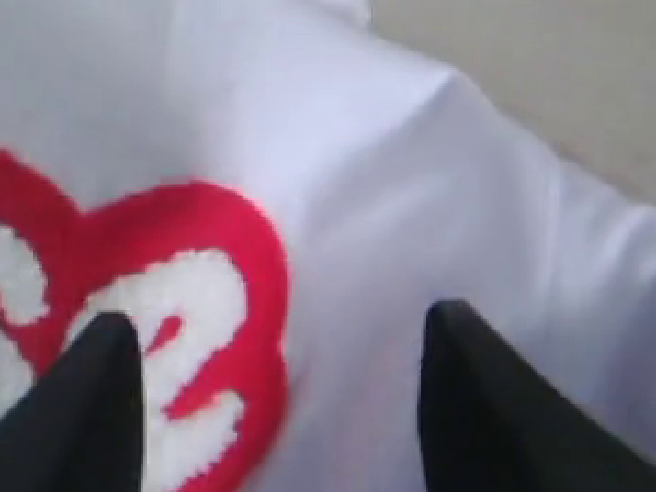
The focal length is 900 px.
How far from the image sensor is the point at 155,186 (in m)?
0.163

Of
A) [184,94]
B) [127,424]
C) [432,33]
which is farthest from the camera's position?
[432,33]

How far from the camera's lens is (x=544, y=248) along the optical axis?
162 millimetres

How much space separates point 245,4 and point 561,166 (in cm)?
6.6

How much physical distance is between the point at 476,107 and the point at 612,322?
44 mm

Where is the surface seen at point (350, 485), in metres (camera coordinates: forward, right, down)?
(0.177, 0.004, 0.044)

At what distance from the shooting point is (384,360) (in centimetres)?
17.3

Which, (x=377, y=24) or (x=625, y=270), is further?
(x=377, y=24)

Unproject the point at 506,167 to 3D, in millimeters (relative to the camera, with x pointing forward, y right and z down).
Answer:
(164, 32, -14)

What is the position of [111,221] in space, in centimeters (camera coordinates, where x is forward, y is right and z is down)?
(16.2, -3.9, -0.4)

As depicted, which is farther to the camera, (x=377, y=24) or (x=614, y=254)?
(x=377, y=24)

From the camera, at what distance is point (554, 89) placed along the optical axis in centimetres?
18.8

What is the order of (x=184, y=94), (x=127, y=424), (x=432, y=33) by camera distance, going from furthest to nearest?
(x=432, y=33), (x=184, y=94), (x=127, y=424)

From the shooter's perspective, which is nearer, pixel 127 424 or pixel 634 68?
pixel 127 424

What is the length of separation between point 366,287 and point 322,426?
0.029m

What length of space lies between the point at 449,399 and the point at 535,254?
62 mm

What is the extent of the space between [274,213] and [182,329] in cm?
2.7

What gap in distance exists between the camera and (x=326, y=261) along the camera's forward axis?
0.174 metres

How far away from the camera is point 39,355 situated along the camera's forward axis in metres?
0.166

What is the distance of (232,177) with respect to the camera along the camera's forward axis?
0.163m

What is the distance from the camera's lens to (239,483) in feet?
0.605

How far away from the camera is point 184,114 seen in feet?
0.524

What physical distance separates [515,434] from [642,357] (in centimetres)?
8.1
